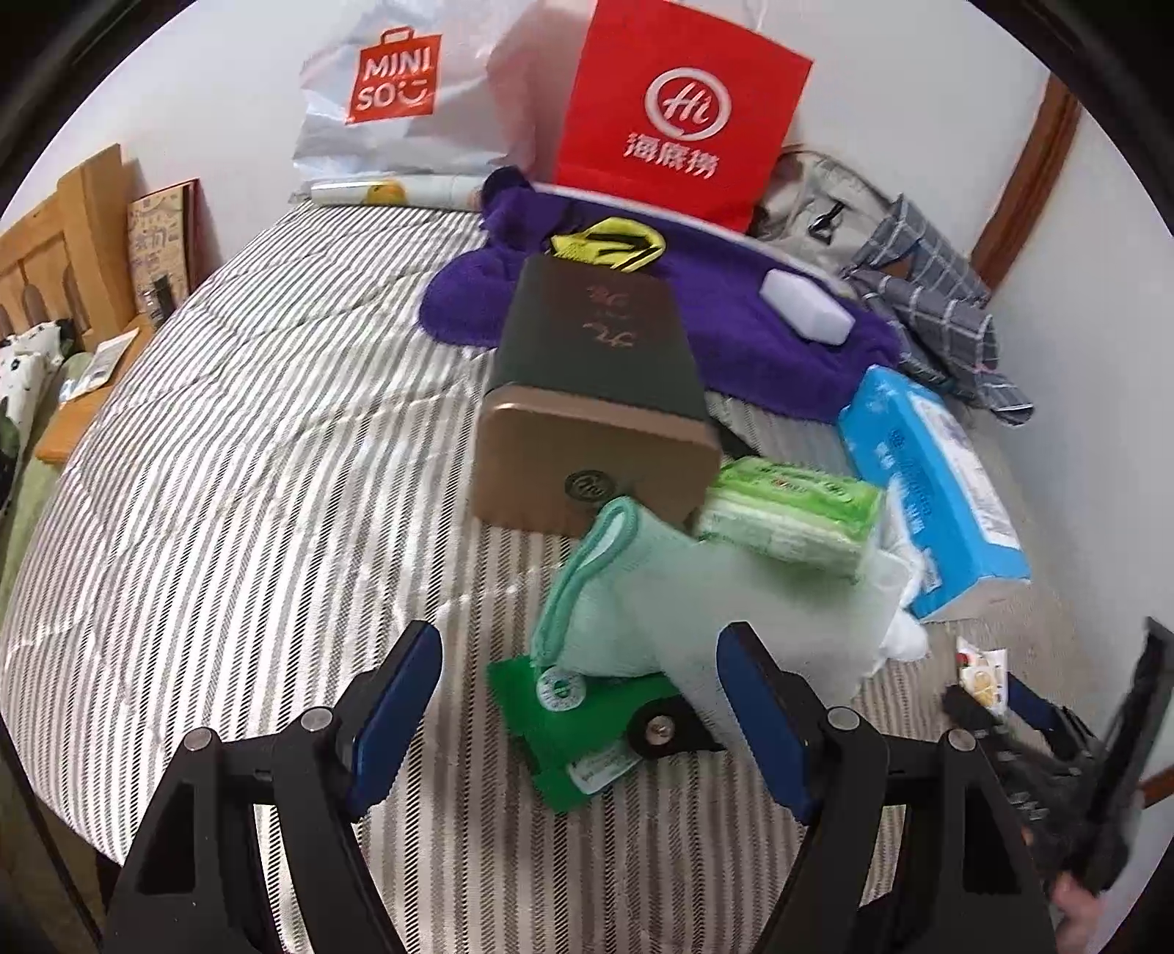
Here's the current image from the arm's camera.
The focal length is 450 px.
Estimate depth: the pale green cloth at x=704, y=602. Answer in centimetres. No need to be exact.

15

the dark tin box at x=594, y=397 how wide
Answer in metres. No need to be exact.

0.07

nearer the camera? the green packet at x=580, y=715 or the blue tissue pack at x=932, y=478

green packet

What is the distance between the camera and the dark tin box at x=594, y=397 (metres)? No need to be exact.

0.14

